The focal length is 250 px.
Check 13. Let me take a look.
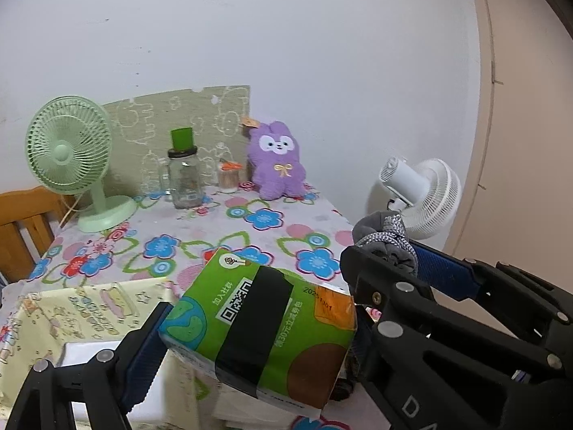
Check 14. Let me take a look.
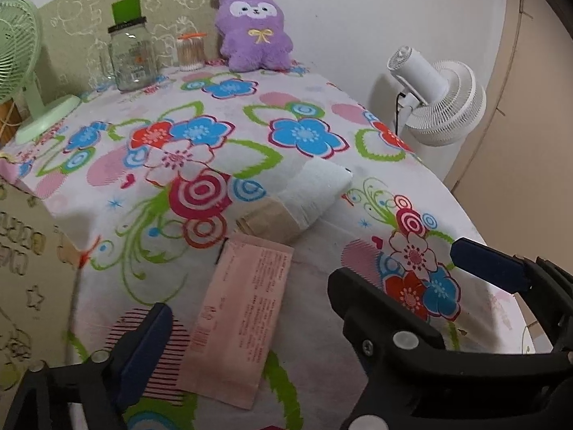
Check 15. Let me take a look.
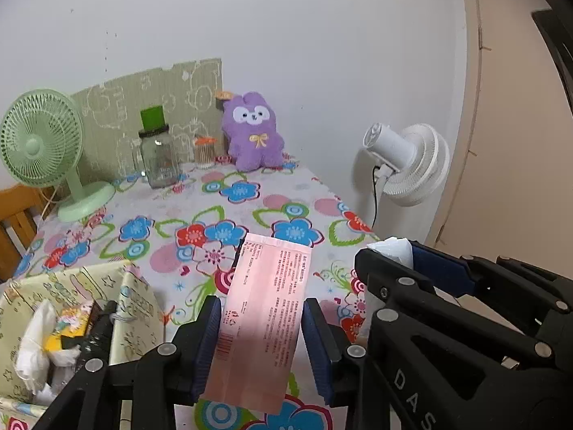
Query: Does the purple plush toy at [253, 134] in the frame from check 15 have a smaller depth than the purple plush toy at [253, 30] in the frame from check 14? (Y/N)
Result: N
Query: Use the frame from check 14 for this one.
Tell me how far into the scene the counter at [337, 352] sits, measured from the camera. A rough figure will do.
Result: 117 mm
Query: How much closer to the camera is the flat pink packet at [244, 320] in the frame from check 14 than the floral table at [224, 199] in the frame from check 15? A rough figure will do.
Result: 367 mm
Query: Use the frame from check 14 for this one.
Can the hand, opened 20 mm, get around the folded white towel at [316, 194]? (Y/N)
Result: N
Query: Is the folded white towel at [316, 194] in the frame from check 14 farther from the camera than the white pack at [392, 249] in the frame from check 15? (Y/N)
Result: Y
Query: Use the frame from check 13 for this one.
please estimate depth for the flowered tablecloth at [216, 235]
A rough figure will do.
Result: 483 mm
